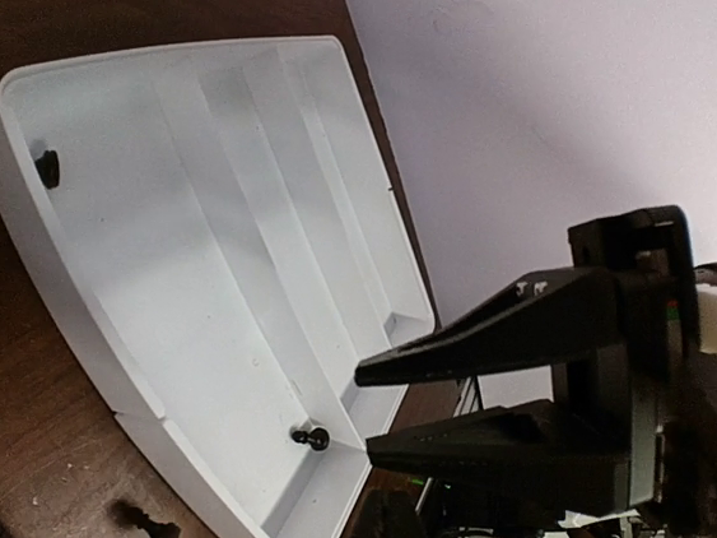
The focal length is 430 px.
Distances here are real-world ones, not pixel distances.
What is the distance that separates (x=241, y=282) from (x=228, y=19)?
18.6 centimetres

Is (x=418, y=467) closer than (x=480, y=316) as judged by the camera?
Yes

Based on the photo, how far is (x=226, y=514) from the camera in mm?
164

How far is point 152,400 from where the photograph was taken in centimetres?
13.9

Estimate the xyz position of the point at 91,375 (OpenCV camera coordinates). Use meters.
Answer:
(-0.112, 0.043, 0.151)

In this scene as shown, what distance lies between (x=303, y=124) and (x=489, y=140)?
29.1cm

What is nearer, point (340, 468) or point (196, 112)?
point (196, 112)

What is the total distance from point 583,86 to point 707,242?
0.25m

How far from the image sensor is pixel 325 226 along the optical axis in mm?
298

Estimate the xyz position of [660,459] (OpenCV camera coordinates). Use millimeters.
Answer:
(88, 55, 95)

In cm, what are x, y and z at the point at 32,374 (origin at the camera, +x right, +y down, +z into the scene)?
(-12.9, 3.9, 13.2)

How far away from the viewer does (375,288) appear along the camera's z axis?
1.242ft

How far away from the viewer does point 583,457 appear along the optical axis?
99 mm

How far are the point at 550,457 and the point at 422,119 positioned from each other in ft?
1.50

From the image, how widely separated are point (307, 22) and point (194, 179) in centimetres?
23.3

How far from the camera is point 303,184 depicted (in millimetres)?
288

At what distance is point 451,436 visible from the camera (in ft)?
0.43

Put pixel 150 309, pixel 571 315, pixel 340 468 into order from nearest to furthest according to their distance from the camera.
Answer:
1. pixel 571 315
2. pixel 150 309
3. pixel 340 468

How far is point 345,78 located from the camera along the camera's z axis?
1.049ft

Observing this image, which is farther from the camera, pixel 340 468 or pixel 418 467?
pixel 340 468

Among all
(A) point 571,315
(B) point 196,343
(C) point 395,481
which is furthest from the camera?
(C) point 395,481

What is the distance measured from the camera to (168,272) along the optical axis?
0.20 meters

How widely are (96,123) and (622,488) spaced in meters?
0.25
